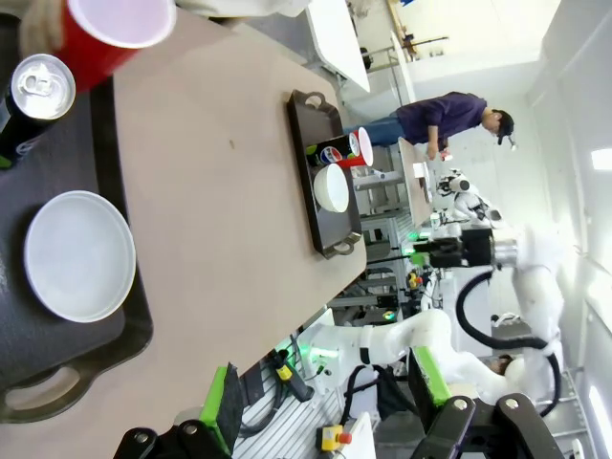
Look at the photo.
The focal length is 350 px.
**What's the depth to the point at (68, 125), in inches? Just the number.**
12

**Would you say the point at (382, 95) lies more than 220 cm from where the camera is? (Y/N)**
Y.

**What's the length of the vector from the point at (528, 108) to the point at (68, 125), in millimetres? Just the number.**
4703

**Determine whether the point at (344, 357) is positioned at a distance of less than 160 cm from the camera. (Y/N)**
Y.

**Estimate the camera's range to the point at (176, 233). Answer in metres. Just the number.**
0.45

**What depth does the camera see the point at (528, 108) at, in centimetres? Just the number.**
348

